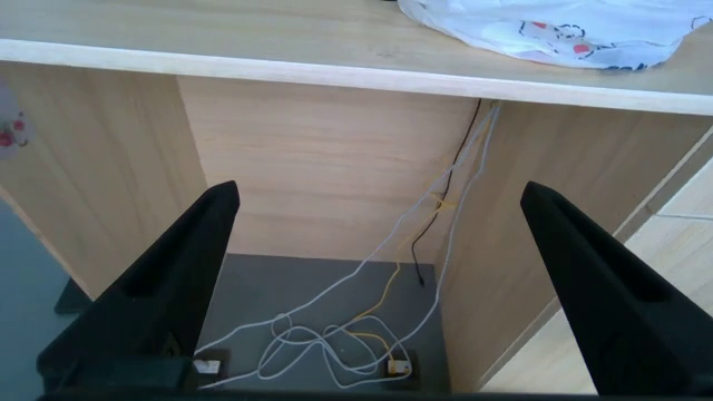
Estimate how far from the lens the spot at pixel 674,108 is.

around 35.3 centimetres

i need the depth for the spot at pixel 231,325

around 118.6 centimetres

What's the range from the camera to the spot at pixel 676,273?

around 55.9 centimetres

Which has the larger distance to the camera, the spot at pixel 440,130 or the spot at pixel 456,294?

the spot at pixel 456,294

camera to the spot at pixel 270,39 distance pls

around 36.2 centimetres

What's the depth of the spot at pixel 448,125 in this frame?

around 95.0 centimetres

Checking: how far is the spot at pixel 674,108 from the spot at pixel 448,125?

around 61.3 centimetres

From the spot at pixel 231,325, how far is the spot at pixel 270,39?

around 102.4 centimetres

